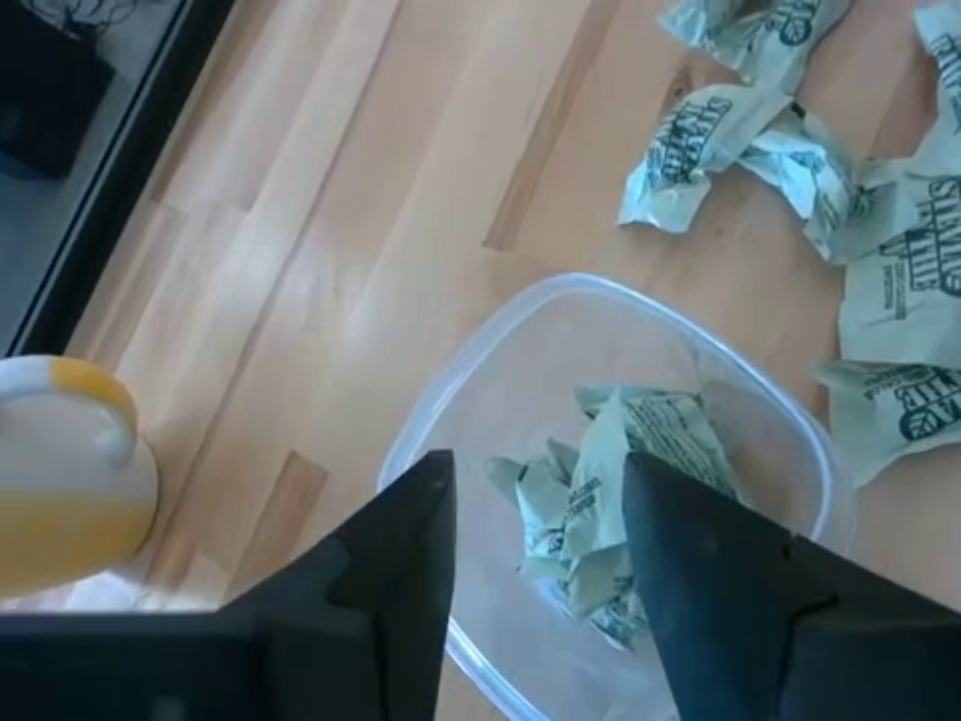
the pale green paper sachet at pixel (723, 113) L-R distance from jaws: Right 5.8 cm
approach-axis distance from the gripper tips to the pale green paper sachet at pixel (723, 113): 10.1 cm
